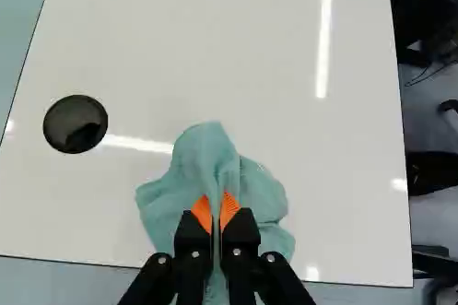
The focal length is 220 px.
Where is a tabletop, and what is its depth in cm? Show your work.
Position in the image: (195, 36)
Endpoints: (18, 84), (400, 112)
Size in the image = √((400 - 18)² + (112 - 84)²) = 383 px
Actual size ≈ 60.1 cm
Distance = focal length · actual size / size in the image = 220 · 60.1 / 383 = 34.5 cm
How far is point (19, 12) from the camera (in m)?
1.065
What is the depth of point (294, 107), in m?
0.347
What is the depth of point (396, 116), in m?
0.358
